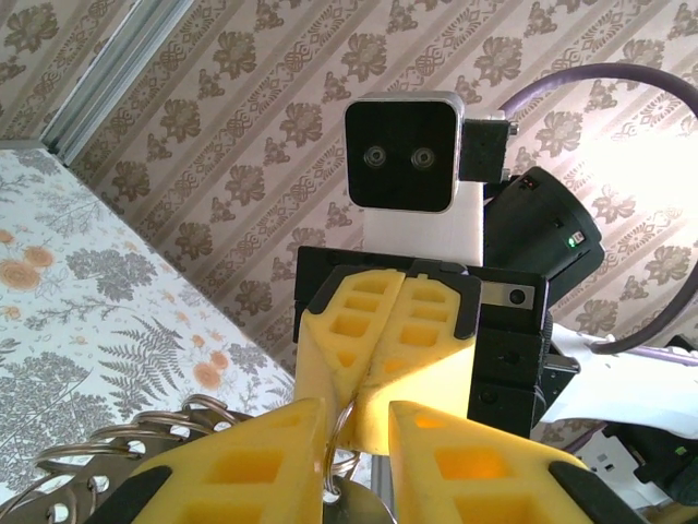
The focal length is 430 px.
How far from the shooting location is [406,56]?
24.31 inches

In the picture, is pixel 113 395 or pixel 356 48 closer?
pixel 113 395

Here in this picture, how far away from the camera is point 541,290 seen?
16.6cm

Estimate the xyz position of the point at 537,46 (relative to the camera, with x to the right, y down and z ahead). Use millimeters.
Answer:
(263, -309, 601)

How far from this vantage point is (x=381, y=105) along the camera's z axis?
0.15m

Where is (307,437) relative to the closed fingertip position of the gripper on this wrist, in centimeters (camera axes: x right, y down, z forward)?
(-1.0, -0.5, -2.1)

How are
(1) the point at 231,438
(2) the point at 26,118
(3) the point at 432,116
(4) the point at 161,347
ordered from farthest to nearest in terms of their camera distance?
(2) the point at 26,118
(4) the point at 161,347
(3) the point at 432,116
(1) the point at 231,438

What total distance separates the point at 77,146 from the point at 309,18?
1.395ft

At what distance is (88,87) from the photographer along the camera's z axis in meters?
0.64

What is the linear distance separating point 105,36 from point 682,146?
0.86m

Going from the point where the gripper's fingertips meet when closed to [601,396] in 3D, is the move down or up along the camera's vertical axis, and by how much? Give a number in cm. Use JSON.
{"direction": "down", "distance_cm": 6.3}

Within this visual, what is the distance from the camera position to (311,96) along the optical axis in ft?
2.11

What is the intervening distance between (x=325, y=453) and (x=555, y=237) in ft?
0.60

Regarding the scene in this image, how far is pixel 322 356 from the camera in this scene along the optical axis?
107mm

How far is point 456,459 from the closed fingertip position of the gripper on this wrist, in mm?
28

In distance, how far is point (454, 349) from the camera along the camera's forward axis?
10.9 centimetres

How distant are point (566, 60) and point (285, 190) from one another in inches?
18.05

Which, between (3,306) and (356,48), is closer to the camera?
(3,306)

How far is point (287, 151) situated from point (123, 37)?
11.15 inches

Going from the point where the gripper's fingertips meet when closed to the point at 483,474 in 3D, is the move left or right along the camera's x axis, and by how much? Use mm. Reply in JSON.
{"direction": "right", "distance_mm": 20}

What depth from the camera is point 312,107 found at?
0.65 m

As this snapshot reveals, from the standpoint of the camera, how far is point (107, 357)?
0.46 metres

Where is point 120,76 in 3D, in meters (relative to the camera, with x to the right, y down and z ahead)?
(-0.355, -0.284, 0.643)

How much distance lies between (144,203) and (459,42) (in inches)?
22.09

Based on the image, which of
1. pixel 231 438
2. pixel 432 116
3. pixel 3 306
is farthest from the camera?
pixel 3 306

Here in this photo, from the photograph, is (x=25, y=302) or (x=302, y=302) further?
(x=25, y=302)

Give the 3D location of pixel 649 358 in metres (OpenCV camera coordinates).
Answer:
(0.232, 0.075, 0.329)
